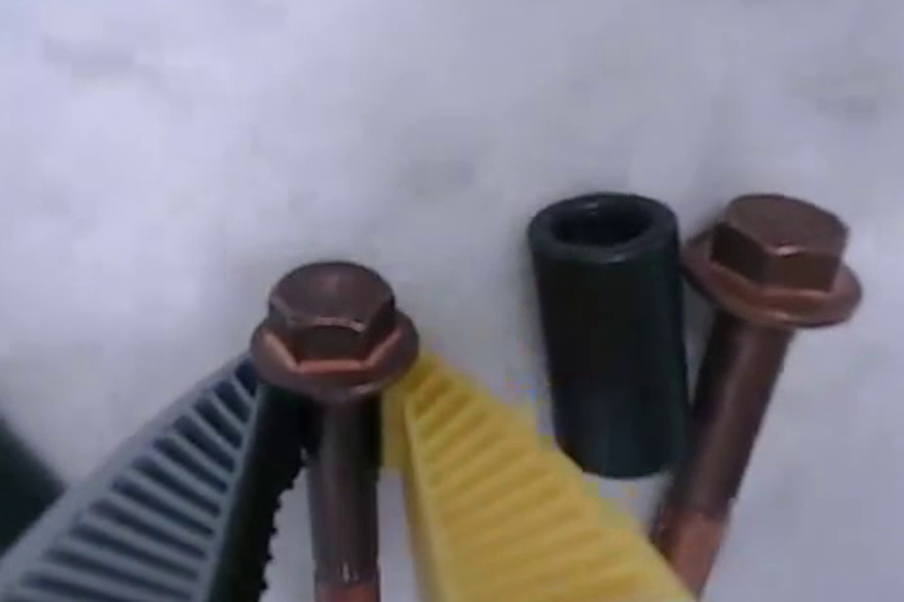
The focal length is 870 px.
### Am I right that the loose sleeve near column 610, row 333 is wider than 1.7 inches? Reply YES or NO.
NO

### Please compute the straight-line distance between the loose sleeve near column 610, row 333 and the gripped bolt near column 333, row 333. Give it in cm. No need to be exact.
Best guess: 3 centimetres.

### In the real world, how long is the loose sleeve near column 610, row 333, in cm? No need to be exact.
Roughly 4 centimetres at its longest.

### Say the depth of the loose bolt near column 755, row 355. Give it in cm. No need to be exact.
Around 11 centimetres.

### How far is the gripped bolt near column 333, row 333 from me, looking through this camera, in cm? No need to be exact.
That's 10 centimetres.

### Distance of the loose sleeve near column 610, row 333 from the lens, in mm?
About 106 millimetres.

